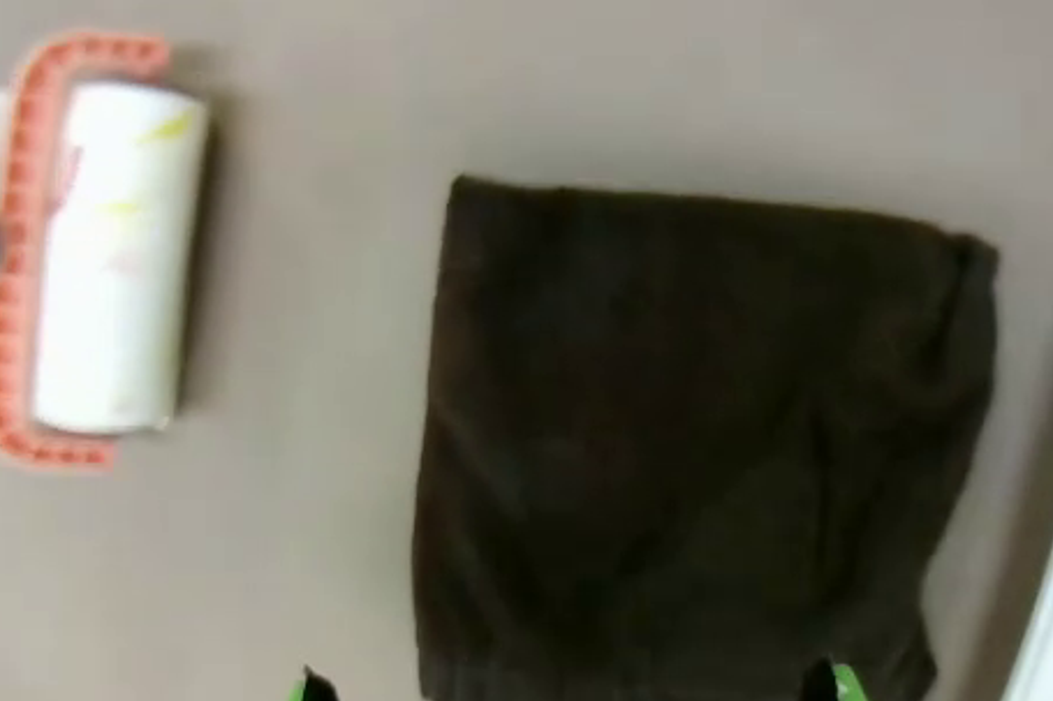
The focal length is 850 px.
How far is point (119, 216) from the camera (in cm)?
22.0
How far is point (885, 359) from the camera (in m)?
0.210
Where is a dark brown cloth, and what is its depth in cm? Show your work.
Position in the image: (707, 408)
Endpoints: (424, 450), (954, 500)
Size in pixels = sqrt((954 - 424)^2 + (500 - 450)^2) = 532 px
Real size ≈ 15.4 cm
Depth = focal length * real size / size in pixels = 850 * 15.4 / 532 = 24.6 cm
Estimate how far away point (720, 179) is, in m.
0.227
